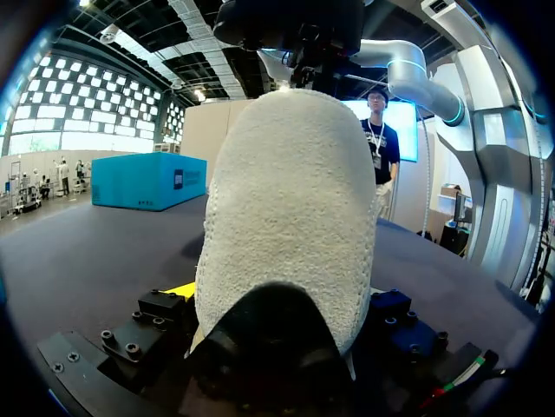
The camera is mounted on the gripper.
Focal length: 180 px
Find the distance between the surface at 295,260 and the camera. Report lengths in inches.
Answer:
It's about 2.4 inches away.
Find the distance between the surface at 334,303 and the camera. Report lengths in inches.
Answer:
It's about 2.3 inches away.
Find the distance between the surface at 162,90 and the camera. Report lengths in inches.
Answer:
It's about 176.3 inches away.
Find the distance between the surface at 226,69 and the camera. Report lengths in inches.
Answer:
It's about 146.2 inches away.
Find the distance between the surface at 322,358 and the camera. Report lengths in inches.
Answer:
It's about 1.7 inches away.
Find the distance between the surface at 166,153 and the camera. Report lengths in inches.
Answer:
It's about 14.6 inches away.
